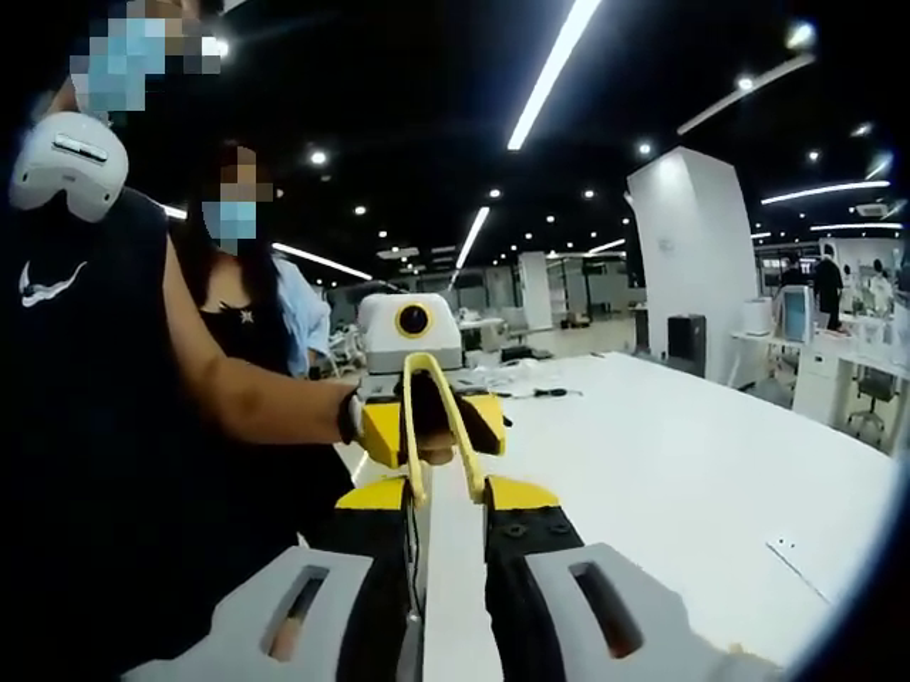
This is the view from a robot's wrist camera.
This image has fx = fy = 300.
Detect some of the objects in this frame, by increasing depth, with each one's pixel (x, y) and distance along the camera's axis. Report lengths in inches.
black computer case: [687, 334], 81.1 in
office chair: [515, 318], 219.5 in

